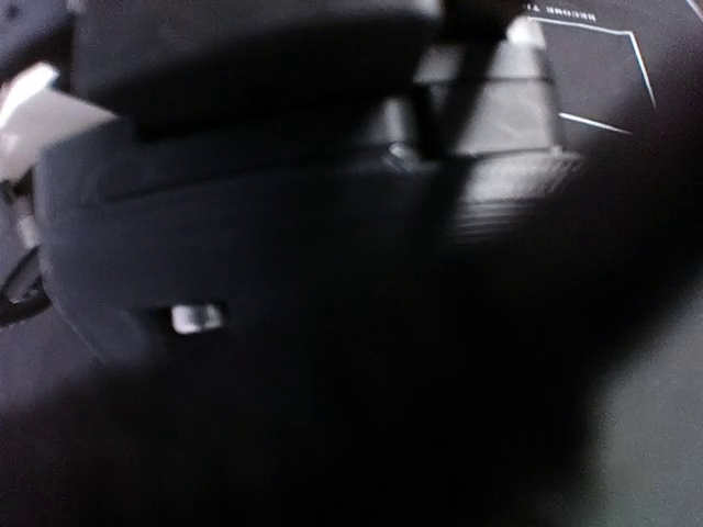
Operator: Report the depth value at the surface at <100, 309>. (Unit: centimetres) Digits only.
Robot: 3.7
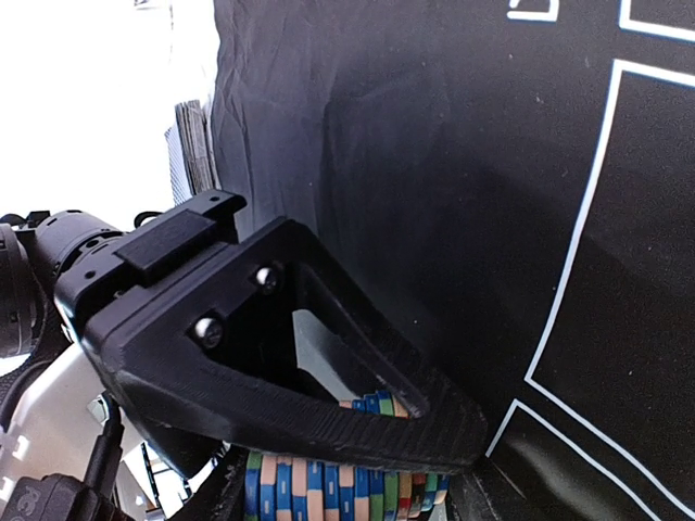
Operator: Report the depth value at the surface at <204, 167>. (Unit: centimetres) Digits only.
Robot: 28.3
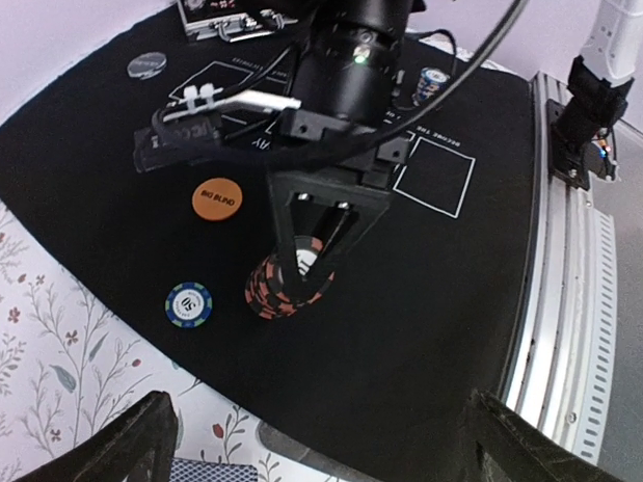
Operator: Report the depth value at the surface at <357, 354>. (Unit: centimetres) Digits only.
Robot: 26.3
